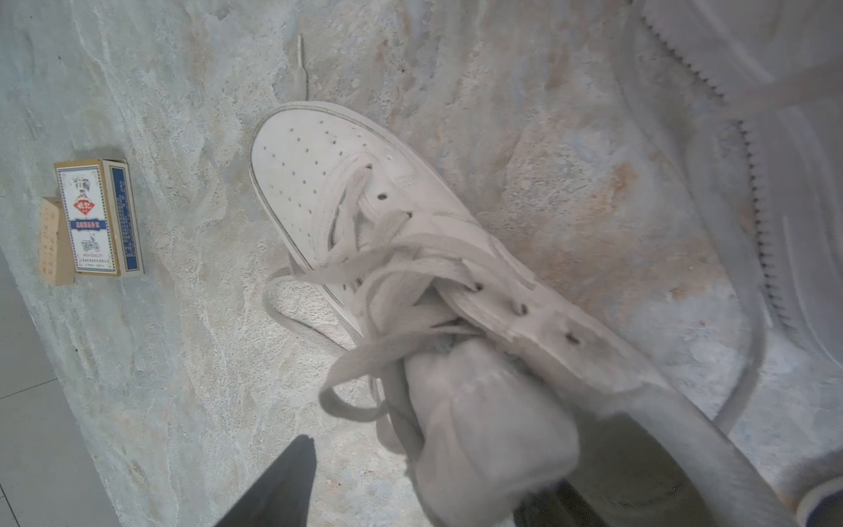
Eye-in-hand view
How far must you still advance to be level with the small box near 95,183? Approx. 17.2 cm
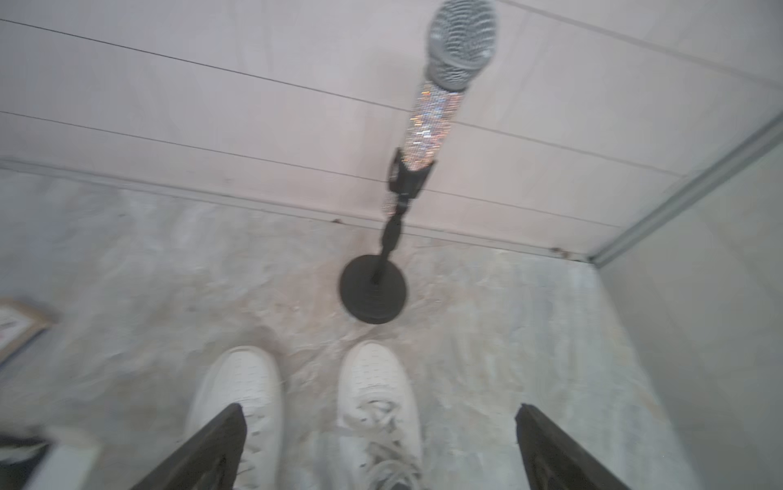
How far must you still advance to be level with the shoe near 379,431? Approx. 12.6 cm
